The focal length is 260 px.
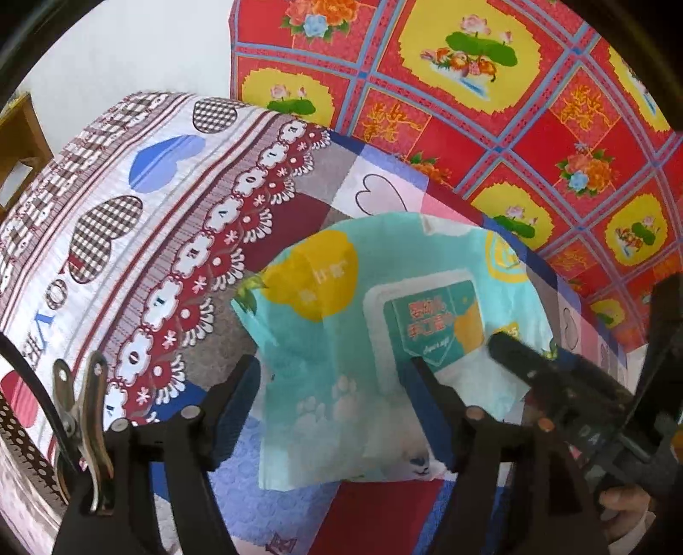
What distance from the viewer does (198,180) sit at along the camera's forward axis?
184 mm

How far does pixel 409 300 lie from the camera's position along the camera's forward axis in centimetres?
13.2

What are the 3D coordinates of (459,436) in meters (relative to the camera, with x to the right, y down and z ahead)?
(0.038, 0.043, 0.062)

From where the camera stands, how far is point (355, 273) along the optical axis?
126mm

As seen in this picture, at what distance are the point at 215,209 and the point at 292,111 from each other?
0.160 meters

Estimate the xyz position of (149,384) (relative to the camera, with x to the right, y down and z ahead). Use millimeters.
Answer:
(-108, 55, 121)

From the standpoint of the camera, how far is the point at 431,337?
0.131 m

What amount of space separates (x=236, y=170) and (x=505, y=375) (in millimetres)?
257

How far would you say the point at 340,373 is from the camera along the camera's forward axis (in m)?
0.112

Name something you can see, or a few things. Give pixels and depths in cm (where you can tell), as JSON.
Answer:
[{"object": "pillow", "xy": [106, 222]}, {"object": "red floral cloth", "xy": [491, 106], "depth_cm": 15.6}, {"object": "metal clip", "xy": [80, 410]}, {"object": "crumpled teal wet-wipe packet", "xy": [341, 325], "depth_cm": 11.6}]

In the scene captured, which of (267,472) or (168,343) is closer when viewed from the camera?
(267,472)

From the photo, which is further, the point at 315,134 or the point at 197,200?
the point at 315,134

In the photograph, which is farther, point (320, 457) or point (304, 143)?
point (304, 143)

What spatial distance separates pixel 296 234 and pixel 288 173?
2.51 inches

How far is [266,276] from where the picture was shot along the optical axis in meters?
0.119

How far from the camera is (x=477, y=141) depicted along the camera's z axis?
0.636 ft

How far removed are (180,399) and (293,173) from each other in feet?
0.625

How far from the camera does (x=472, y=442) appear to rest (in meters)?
0.058
